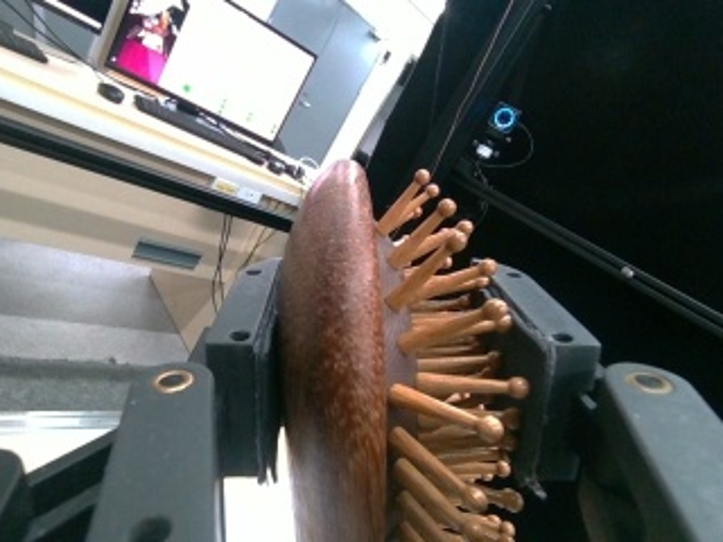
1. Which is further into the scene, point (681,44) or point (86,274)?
point (86,274)
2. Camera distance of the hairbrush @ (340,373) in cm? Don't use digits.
eight centimetres
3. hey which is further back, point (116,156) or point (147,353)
point (147,353)
